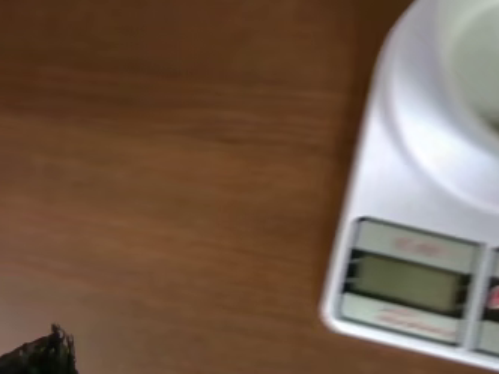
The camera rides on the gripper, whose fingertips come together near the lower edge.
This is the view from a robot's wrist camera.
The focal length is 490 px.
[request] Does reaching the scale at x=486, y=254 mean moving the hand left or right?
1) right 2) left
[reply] 1) right
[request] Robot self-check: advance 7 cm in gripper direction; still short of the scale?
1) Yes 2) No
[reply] 1) Yes
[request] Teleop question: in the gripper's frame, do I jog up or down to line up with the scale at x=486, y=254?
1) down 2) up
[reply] 1) down
